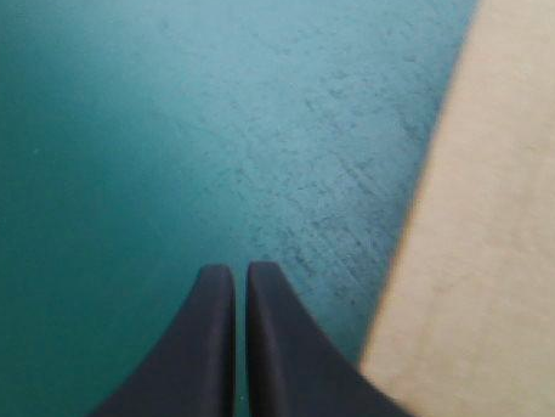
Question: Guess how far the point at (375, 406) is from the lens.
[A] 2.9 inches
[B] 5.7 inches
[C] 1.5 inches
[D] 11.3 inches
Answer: A

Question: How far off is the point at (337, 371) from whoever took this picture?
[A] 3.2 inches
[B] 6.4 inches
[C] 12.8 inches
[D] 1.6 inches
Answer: A

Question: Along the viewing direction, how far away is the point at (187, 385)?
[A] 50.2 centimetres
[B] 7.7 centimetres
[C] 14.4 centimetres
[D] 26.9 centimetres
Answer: B

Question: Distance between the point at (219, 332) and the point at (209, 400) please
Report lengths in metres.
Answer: 0.017 metres

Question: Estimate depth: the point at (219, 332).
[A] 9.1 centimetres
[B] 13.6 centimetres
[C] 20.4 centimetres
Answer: A

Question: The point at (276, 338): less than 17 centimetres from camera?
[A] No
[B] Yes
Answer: B

